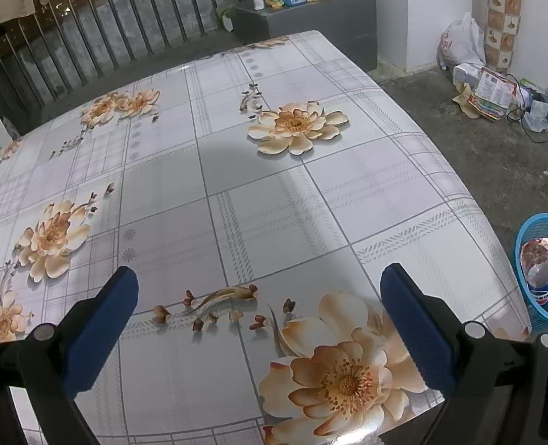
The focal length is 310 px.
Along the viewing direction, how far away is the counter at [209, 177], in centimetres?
around 29.8 cm
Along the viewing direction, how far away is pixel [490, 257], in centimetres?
around 20.0 cm
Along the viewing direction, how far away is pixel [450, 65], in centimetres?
around 114.0 cm
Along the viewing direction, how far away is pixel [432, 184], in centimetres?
around 25.0 cm
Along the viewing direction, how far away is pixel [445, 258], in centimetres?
around 20.6 cm
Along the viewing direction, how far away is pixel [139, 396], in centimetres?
around 17.5 cm
